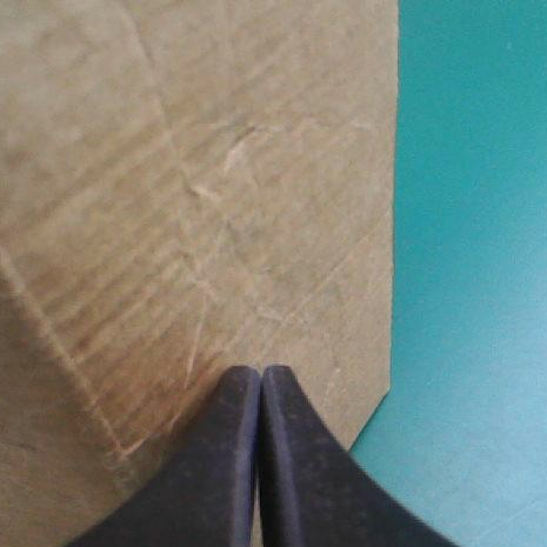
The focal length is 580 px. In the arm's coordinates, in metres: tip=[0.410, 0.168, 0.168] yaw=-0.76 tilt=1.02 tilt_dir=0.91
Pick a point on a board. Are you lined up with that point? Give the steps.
Board: pixel (114, 235)
Where the gripper would land if lowered vertically: (301, 523)
Offset right in the picture: about -0.012 m
Offset up in the picture: about 0.001 m
Picture right, in the arm's axes = (cos(yaw), sin(yaw)) = (cos(-0.76), sin(-0.76)) = (0.725, -0.689)
Picture up, in the arm's axes = (-sin(yaw), cos(yaw)) = (0.689, 0.725)
Move = offset right * picture right + offset up * picture up = -0.012 * (0.725, -0.689) + 0.001 * (0.689, 0.725) = (-0.008, 0.009) m
Target = tip + move = (0.410, 0.168) + (-0.008, 0.009) = (0.402, 0.177) m
Length of the move = sqrt((-0.008)^2 + 0.009^2) = 0.012 m
Lined up (within 0.02 m)? 0.012 < 0.02, so yes
